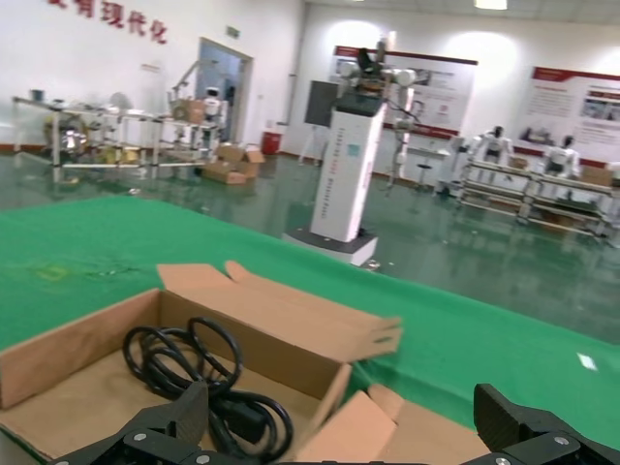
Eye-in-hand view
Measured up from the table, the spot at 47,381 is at 1.7cm.
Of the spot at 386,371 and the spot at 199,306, the spot at 386,371 is lower.
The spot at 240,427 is 2.9cm above the table.
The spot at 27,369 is 3.8cm above the table.
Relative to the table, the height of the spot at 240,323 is 4.8cm.
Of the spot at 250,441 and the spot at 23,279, the spot at 250,441 is higher.
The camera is 28.0cm above the table.
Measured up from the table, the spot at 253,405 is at 3.5cm.
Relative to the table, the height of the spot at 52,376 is 1.8cm.
